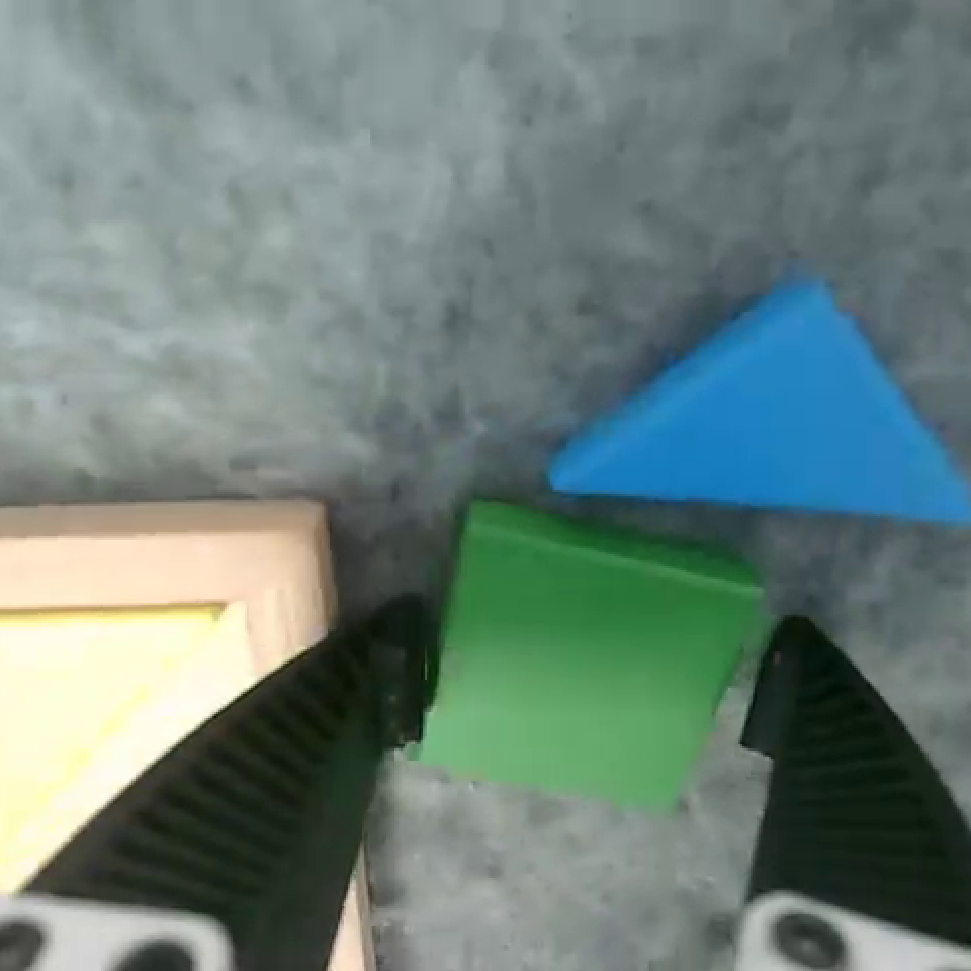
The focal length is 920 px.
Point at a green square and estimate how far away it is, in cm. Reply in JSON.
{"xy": [591, 678], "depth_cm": 11.3}
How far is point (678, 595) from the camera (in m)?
0.105
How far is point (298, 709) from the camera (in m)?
0.102
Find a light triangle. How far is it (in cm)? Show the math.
Position in the image: (763, 415)
Edge pixels: (763, 506), (781, 286)
Size in pixels = sqrt((781 - 763)^2 + (506 - 286)^2) = 221 px
True size: about 2.4 cm
Distance from the camera = focal length * true size / size in pixels = 920 * 2.4 / 221 = 10.0 cm
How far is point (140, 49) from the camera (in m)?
0.094
